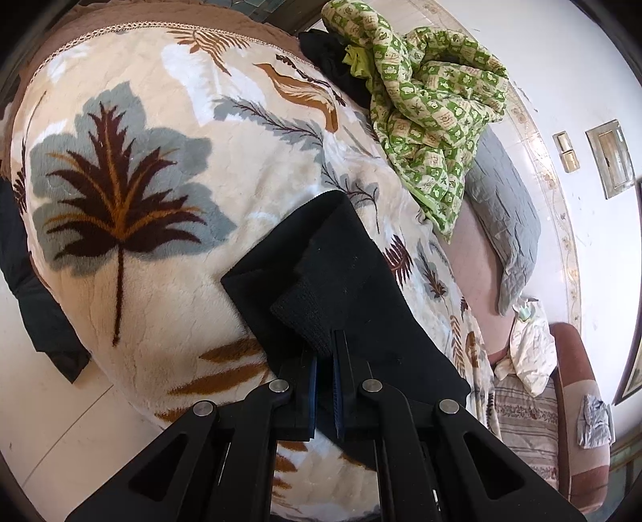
Nearer to camera: the point at [435, 299], or the point at [142, 394]? Answer in a sentence.
I'd say the point at [142, 394].
For this image, determine the depth of the point at [419, 142]. Tell me briefly.
52.2 centimeters from the camera.
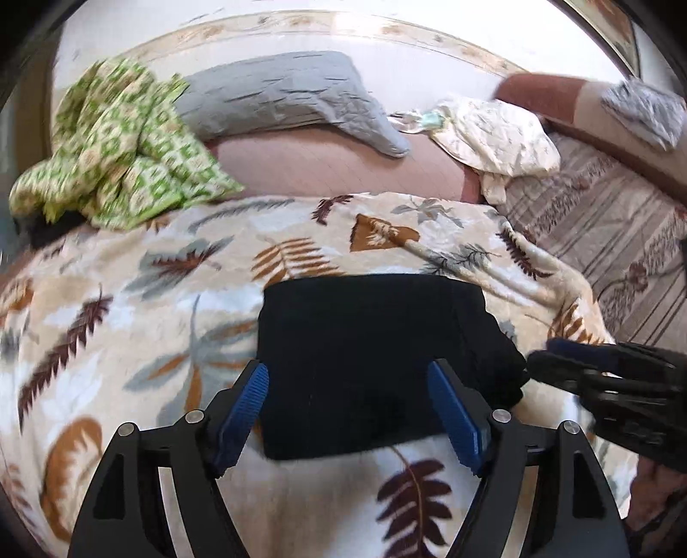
Nearer to camera: the point at [298, 226], or the point at [512, 123]? Answer in a sentence.
I'd say the point at [298, 226].
For this image, determine the depth of the point at [570, 308]. Tell me briefly.
32.5 centimeters from the camera.
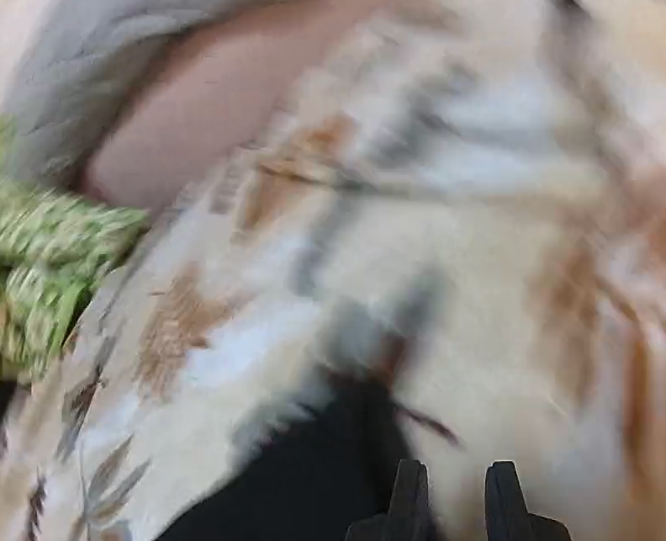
Nearer to camera: the point at [114, 140], or the point at [455, 250]? Answer in a sentence.
I'd say the point at [455, 250].
For this image, determine the depth of the point at [464, 180]. Tell me briefly.
26.9 centimeters from the camera.
